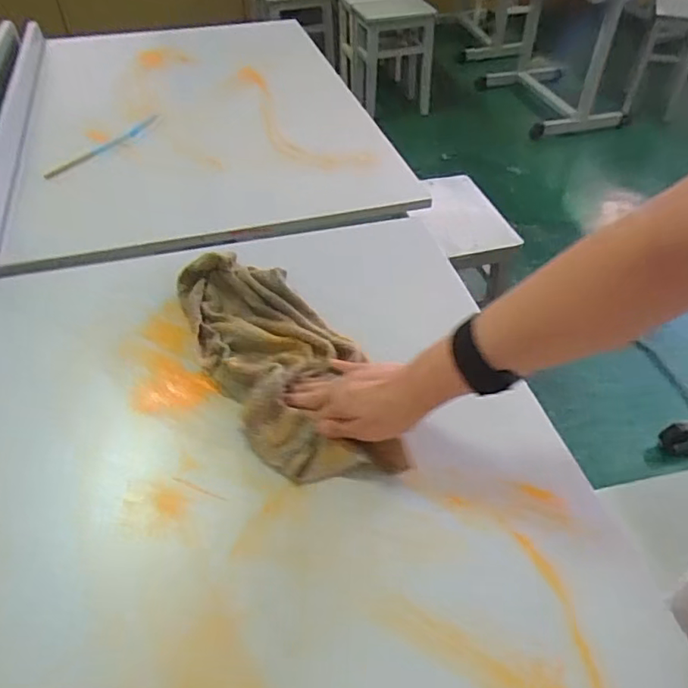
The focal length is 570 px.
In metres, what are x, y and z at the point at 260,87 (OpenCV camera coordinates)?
(-0.166, -0.509, 1.126)

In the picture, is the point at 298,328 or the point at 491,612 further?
the point at 298,328

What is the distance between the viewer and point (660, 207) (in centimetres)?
34.1

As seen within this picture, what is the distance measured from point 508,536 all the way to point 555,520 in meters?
0.046

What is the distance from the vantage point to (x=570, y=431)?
1412 mm

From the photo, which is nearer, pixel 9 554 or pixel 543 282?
pixel 543 282

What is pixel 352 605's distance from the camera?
450mm

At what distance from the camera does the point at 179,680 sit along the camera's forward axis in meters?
0.409

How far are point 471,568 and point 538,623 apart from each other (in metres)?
0.061

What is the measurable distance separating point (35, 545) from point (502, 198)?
6.763 feet

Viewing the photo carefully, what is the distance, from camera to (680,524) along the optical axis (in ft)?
2.525

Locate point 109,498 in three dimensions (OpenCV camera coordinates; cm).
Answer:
(-20.8, 13.7, 50.3)

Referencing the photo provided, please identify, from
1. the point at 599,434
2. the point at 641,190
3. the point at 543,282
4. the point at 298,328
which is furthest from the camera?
the point at 641,190

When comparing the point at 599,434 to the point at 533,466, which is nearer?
the point at 533,466

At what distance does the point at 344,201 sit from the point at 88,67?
89.5 centimetres

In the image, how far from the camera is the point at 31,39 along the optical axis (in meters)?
1.370

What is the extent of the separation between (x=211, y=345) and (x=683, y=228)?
0.458m

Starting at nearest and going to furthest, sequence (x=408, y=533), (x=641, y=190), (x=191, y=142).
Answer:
(x=408, y=533)
(x=191, y=142)
(x=641, y=190)

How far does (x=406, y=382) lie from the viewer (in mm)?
473

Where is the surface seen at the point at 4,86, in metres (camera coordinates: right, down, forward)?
(-0.849, -0.645, 1.419)

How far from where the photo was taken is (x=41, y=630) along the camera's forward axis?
42.7cm

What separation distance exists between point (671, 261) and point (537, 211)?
191.0 centimetres

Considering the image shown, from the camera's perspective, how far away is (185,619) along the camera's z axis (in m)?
0.437
